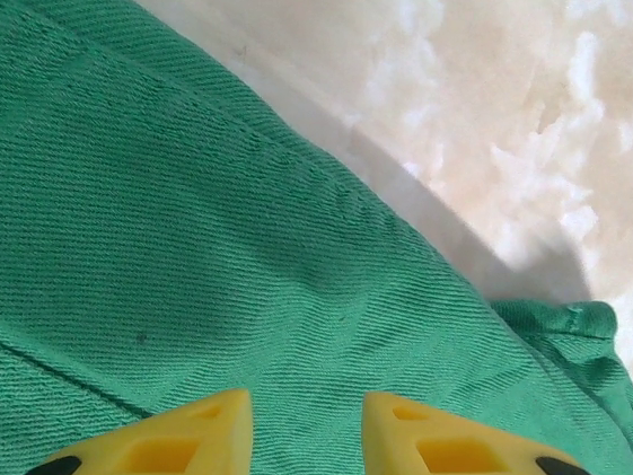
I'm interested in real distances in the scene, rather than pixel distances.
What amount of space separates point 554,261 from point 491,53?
3.53 inches

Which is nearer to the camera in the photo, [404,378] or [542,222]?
[404,378]

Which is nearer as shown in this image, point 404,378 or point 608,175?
point 404,378

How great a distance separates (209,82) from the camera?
0.112m

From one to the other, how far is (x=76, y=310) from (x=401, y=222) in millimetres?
92

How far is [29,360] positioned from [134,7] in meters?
0.087

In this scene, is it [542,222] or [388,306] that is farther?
[542,222]

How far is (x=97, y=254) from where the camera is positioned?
105 mm

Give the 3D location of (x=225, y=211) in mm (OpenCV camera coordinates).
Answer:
(-24, -7, 115)

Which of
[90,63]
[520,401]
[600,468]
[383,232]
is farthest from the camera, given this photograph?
[600,468]

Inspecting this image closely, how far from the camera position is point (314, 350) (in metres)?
0.132

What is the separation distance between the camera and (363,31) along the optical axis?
132 mm

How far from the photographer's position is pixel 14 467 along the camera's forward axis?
105mm

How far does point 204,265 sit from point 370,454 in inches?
2.36

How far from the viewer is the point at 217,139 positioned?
0.368 feet

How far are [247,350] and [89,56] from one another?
0.082m

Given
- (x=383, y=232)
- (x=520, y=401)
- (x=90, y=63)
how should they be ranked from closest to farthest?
(x=90, y=63) < (x=383, y=232) < (x=520, y=401)

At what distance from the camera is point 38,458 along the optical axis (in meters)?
0.107

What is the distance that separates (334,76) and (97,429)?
0.384 feet

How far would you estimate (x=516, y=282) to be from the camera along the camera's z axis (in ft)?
0.592

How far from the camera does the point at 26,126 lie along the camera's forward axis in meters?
0.097

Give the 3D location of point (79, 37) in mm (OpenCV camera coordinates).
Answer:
(-54, -45, 99)

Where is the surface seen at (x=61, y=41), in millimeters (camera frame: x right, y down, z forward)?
(-57, -44, 98)
